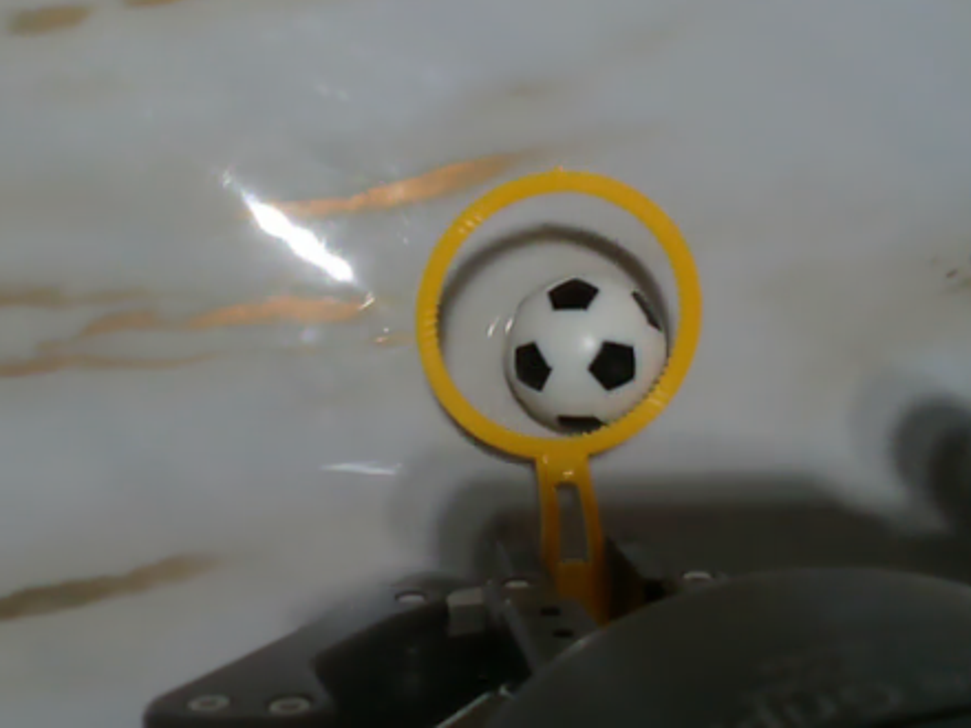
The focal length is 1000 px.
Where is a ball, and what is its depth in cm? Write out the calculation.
Position in the image: (585, 365)
Edges: (511, 388), (659, 314)
Apparent size = √((659 − 511)² + (388 − 314)²) = 165 px
Actual size ≈ 3.6 cm
Distance from the camera = focal length × actual size ÷ apparent size = 1000 × 3.6 ÷ 165 = 21.8 cm
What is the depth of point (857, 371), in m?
0.243
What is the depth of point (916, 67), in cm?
24.6
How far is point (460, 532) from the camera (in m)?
0.240
